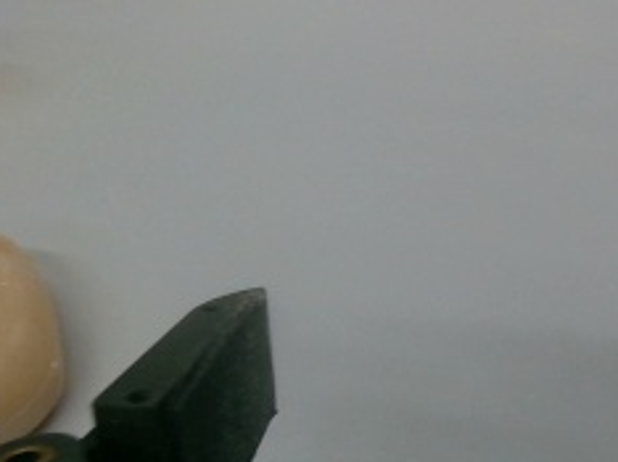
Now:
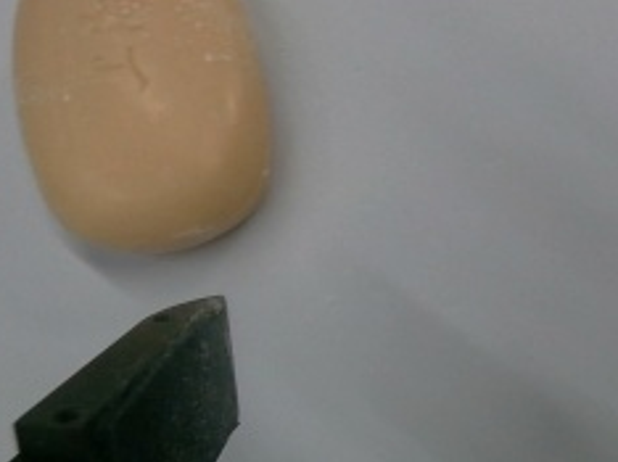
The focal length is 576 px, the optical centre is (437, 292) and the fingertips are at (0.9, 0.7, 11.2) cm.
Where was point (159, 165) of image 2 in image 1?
out of view
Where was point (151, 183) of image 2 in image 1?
out of view
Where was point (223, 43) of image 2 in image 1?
[2, 275]
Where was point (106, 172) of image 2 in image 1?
out of view
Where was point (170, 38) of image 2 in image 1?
out of view
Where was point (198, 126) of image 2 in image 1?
out of view
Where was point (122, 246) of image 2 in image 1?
out of view
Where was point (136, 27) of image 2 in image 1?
out of view
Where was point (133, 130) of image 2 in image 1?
out of view
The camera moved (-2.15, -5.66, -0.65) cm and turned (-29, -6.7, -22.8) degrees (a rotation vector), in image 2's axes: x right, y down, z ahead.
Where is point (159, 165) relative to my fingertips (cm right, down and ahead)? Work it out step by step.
Match in image 1: out of view, so can't triangulate
Depth by eye ≈ 12.6 cm
Right of the camera = (x − centre x) × depth / focal length = (159 − 437) × 12.6 / 576 = -6.1 cm
Down from the camera = (y − centre y) × depth / focal length = (165 − 292) × 12.6 / 576 = -2.8 cm
Offset = (right, down, depth) − fingertips = (-6.1, -2.8, 12.6) − (0.9, 0.7, 11.2) = (-7.0, -3.5, 1.4) cm
Would closing now pinch that exact spot? no
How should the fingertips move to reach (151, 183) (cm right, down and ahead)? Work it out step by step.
Match in image 1: out of view, so can't triangulate
Depth by eye ≈ 12.6 cm
Right of the camera = (x − centre x) × depth / focal length = (151 − 437) × 12.6 / 576 = -6.3 cm
Down from the camera = (y − centre y) × depth / focal length = (183 − 292) × 12.6 / 576 = -2.4 cm
Offset = (right, down, depth) − fingertips = (-6.3, -2.4, 12.6) − (0.9, 0.7, 11.2) = (-7.2, -3.1, 1.4) cm
Would closing now pinch that exact spot? no
